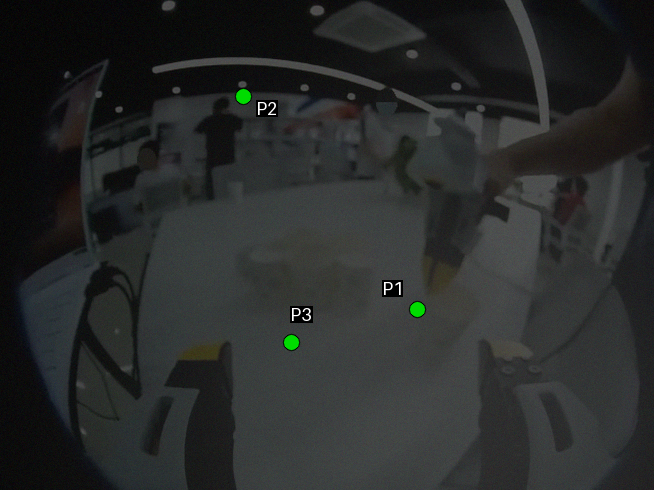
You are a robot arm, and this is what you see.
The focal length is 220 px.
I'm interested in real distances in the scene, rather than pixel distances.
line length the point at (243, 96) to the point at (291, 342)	5294 mm.
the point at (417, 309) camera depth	334 mm.
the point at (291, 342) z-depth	263 mm.
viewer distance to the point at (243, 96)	3508 mm.
